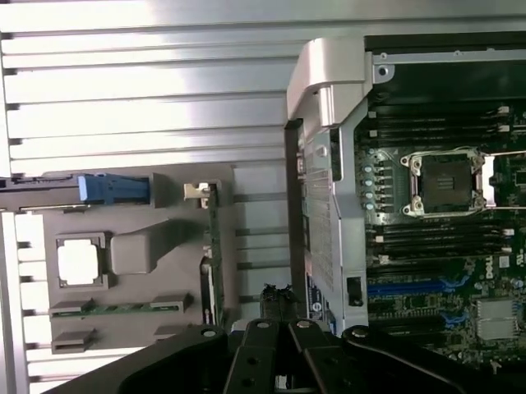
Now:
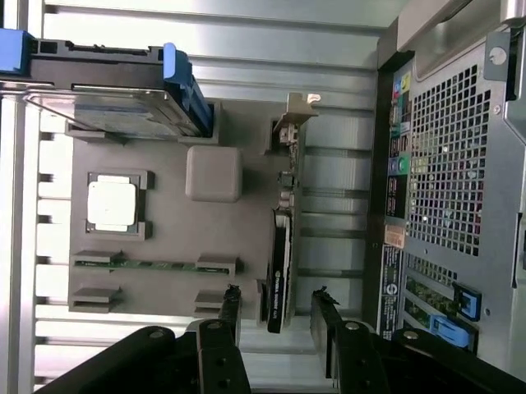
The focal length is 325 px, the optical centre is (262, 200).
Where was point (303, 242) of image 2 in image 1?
[242, 274]
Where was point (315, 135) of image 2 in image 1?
[242, 184]
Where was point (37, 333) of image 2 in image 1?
[30, 374]
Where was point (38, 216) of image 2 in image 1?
[20, 277]
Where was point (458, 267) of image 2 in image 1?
[328, 298]
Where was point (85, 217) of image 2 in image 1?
[57, 276]
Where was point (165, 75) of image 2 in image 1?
[81, 198]
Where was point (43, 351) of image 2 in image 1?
[36, 387]
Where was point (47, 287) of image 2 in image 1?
[34, 335]
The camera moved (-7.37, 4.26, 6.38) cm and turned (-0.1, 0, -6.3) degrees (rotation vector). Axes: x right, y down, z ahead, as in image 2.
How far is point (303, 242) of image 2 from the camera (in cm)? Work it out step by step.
Same point in image 1: (242, 274)
Lens distortion: small
Without the rotation = (242, 274) rotated by (0.1, 0, 6.3) degrees = (234, 271)
Disparity in x = 234 - 303 = -69 px
Pixels from centre = 234 - 262 = -28 px
Depth = (focal length · move right - pixels from centre · move ahead) / disparity = (325 · (-7.37) - (-28) · 6.38) / (-69) = (-2395.25 - (-178.64)) / (-69) = -2216.61 / (-69) = 32.1 cm
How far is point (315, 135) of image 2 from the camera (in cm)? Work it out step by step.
Same point in image 1: (242, 184)
Lens distortion: small
Without the rotation = (242, 184) rotated by (0.1, 0, 6.3) degrees = (244, 181)
Disparity in x = 244 - 315 = -71 px
Pixels from centre = 244 - 262 = -18 px
Depth = (focal length · move right - pixels from centre · move ahead) / disparity = (325 · (-7.37) - (-18) · 6.38) / (-71) = (-2395.25 - (-114.84)) / (-71) = -2280.41 / (-71) = 32.1 cm
